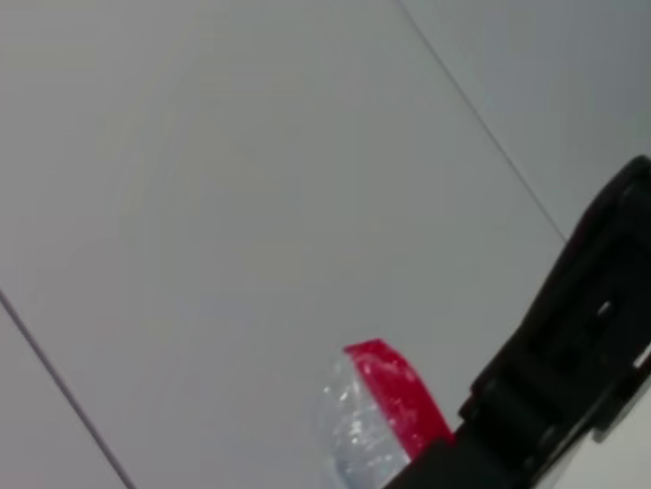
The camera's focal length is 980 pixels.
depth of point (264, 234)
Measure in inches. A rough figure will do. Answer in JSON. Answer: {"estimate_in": 20}
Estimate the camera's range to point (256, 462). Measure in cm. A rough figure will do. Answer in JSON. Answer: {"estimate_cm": 47}
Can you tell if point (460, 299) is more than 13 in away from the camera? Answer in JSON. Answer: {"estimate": true}
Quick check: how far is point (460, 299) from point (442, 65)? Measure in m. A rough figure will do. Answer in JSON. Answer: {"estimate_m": 0.16}
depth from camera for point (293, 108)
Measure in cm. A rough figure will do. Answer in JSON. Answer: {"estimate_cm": 56}
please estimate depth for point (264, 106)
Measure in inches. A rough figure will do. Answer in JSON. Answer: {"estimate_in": 21}
